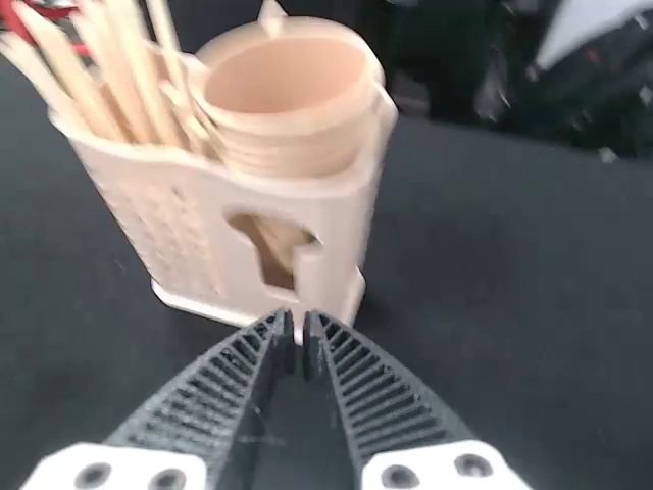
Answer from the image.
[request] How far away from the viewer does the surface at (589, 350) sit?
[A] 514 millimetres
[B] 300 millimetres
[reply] [B]
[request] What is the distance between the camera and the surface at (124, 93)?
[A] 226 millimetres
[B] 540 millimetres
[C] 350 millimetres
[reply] [A]
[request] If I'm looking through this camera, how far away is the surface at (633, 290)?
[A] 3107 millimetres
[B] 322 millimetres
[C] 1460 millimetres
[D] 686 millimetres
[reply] [B]
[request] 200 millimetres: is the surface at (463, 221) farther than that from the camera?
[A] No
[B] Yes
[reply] [B]
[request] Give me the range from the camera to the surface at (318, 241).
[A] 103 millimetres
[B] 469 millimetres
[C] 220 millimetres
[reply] [C]
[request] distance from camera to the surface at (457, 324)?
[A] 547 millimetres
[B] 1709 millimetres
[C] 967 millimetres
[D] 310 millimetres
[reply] [D]
